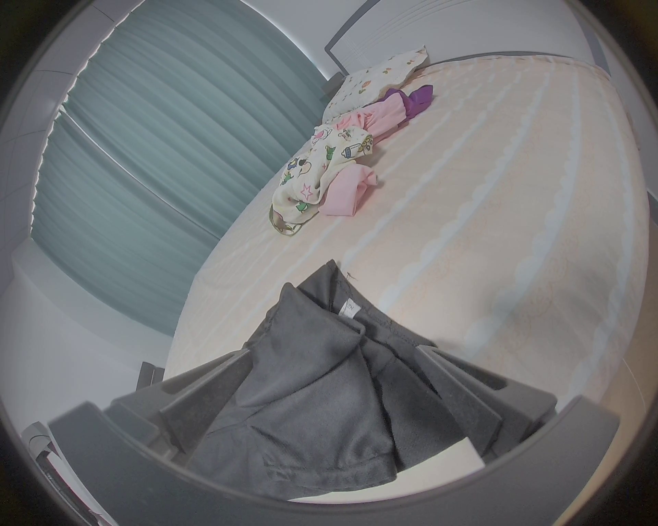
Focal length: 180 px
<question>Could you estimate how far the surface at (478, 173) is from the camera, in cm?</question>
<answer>I'd estimate 14.9 centimeters.</answer>
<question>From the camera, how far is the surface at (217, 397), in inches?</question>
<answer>Maybe 2.2 inches.</answer>
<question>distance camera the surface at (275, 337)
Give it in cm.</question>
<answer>Its depth is about 19.7 centimeters.</answer>
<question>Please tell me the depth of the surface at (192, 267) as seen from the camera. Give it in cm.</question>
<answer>That's 154.6 centimeters.</answer>
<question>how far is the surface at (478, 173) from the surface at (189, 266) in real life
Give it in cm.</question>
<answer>That's roughly 210.3 centimeters.</answer>
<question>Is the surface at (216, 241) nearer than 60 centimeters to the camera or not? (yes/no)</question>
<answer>no</answer>
